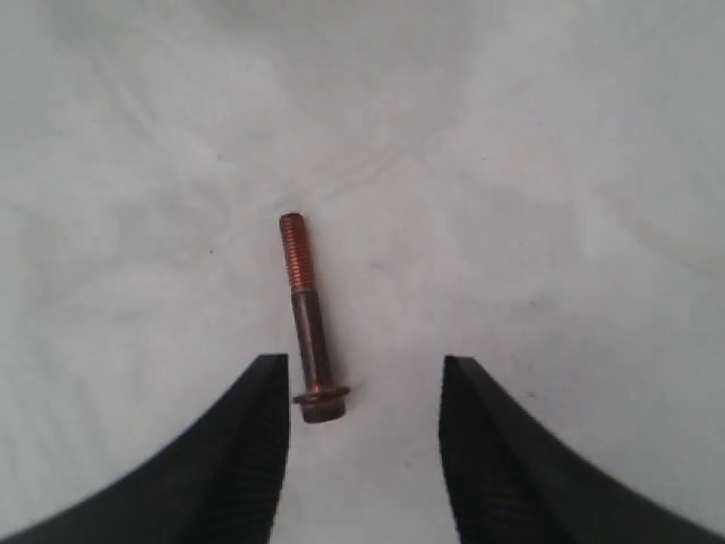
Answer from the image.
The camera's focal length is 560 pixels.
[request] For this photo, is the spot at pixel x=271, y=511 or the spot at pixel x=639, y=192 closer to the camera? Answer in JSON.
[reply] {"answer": "spot at pixel x=271, y=511"}
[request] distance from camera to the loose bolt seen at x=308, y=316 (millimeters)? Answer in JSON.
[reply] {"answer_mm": 189}
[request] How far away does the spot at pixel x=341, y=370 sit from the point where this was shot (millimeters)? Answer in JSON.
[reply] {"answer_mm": 197}
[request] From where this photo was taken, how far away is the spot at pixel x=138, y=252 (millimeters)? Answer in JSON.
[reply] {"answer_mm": 198}
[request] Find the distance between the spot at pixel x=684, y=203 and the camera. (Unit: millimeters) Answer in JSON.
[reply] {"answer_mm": 202}
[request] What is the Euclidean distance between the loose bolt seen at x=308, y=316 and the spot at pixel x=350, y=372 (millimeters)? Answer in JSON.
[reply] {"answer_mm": 26}
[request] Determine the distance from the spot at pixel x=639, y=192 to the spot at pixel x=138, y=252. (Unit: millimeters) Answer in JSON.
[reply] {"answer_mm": 179}
